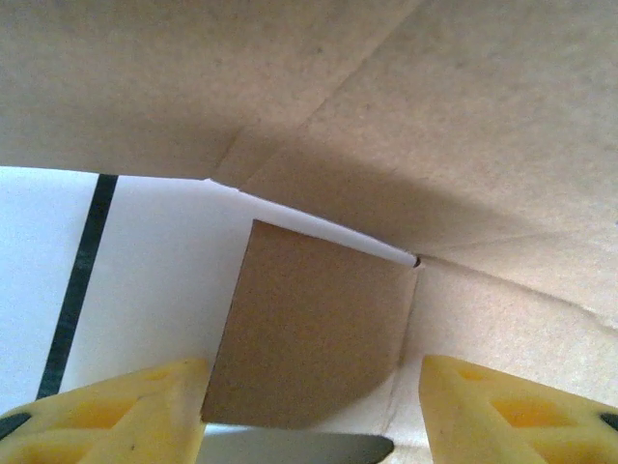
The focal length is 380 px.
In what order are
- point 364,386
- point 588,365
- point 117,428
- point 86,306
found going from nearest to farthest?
1. point 117,428
2. point 86,306
3. point 364,386
4. point 588,365

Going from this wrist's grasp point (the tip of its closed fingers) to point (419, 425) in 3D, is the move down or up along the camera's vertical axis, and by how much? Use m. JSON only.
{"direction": "down", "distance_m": 0.024}

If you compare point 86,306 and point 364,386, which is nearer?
point 86,306

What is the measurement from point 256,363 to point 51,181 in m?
0.064

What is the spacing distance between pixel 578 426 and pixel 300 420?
0.210ft

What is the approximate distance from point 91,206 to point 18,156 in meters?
0.017

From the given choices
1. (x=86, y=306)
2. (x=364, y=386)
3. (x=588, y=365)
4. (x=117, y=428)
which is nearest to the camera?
(x=117, y=428)

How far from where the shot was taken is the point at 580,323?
0.137 meters

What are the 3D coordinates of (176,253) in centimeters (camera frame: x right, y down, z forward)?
(-3.2, 0.5, 9.2)

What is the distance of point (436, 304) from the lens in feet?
0.380

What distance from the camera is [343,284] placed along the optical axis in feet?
0.345

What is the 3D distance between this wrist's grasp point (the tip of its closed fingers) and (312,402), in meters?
0.014

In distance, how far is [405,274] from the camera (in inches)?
4.40

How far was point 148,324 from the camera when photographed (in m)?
0.090

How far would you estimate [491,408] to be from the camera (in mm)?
66

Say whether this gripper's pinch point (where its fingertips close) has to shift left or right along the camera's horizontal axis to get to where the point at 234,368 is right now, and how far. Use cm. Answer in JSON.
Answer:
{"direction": "left", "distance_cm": 2.0}

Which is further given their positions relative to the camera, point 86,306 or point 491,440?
point 86,306

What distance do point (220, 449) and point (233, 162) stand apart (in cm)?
7.1

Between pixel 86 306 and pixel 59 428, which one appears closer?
pixel 59 428

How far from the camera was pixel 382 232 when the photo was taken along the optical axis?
0.105 metres

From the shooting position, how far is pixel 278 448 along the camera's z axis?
0.101m

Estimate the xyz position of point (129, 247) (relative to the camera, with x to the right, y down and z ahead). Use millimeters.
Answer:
(-41, 3, 89)

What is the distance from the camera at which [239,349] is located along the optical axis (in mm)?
95

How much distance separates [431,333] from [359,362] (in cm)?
2.5

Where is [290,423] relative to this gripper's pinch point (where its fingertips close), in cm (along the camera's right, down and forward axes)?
(-0.6, 1.6, 0.7)

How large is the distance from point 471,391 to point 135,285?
0.248 feet

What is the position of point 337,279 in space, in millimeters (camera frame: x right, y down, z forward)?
(8, 12, 105)
